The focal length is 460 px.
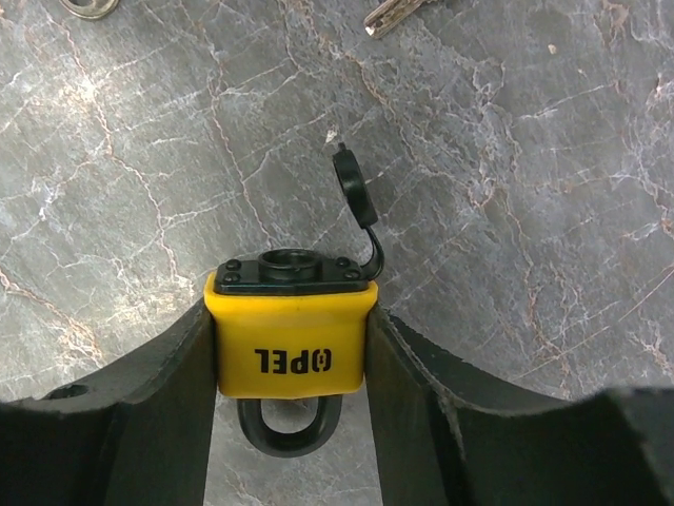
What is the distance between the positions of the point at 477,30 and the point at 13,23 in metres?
0.143

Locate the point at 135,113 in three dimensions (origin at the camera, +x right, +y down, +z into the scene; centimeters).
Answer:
(-6.3, -4.4, 13.8)

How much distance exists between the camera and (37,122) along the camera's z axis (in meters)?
0.135

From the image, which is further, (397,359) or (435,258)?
(435,258)

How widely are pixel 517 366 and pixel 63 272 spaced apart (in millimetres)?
160

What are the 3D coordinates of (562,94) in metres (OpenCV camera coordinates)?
(0.072, -0.051, 0.153)

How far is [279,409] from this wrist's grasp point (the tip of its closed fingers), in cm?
4.0

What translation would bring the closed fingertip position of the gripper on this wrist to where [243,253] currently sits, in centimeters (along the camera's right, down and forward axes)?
(-1.6, -1.7, 0.0)

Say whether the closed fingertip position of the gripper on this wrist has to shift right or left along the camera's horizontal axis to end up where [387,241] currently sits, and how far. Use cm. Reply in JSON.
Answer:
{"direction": "right", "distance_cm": 3.1}

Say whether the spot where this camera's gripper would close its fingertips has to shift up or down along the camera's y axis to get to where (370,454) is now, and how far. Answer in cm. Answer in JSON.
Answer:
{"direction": "down", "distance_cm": 5.6}

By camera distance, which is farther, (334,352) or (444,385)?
(334,352)

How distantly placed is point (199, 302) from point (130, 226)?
3.5 centimetres

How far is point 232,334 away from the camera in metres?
0.125

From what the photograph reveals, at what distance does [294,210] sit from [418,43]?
0.213 ft

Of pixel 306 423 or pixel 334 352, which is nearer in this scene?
pixel 334 352

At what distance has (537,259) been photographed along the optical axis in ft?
0.529

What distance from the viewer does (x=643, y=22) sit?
0.152 m

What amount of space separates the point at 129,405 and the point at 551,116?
0.150 meters

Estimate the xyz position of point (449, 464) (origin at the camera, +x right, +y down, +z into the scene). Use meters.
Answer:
(0.016, 0.030, 0.066)

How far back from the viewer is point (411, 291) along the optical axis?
0.158 metres

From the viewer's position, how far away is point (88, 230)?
0.142m

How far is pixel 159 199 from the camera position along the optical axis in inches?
5.63

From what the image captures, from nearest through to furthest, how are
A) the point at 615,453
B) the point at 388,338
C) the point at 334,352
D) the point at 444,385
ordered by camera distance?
the point at 615,453 → the point at 444,385 → the point at 388,338 → the point at 334,352

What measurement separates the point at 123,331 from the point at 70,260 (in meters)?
0.029

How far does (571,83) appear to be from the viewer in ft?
0.501

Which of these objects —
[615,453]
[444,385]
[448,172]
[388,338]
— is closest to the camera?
[615,453]

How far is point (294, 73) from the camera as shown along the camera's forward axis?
142mm
